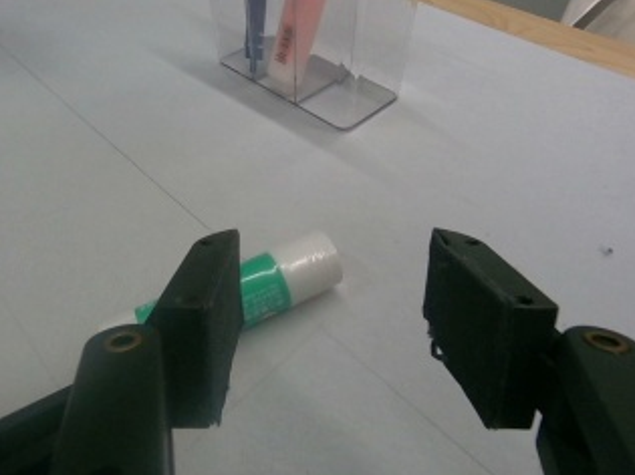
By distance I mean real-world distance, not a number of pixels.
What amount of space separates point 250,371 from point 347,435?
4.4 centimetres

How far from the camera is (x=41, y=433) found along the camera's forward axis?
58mm

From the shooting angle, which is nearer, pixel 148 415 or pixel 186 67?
pixel 148 415

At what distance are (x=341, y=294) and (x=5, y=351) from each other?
14.3 cm

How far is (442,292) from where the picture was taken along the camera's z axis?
3.68 inches

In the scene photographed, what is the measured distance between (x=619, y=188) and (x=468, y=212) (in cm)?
9.0

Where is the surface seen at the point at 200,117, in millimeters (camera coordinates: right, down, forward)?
(-76, -77, 279)

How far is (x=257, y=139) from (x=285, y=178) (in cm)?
3.8

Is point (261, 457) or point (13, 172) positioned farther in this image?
point (13, 172)

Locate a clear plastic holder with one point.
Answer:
[373,49]

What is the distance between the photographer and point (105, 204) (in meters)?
0.228

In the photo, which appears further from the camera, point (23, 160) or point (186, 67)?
point (186, 67)

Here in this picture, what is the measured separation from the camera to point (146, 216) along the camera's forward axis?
8.79 inches

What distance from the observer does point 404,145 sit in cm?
26.5

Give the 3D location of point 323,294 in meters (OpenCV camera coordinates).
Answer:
(0.002, 0.026, 0.197)

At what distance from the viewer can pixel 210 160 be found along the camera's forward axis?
25.3cm

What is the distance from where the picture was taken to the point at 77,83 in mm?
303

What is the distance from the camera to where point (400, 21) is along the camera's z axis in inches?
9.70

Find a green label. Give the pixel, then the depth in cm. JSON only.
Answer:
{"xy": [259, 290], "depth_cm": 17.1}
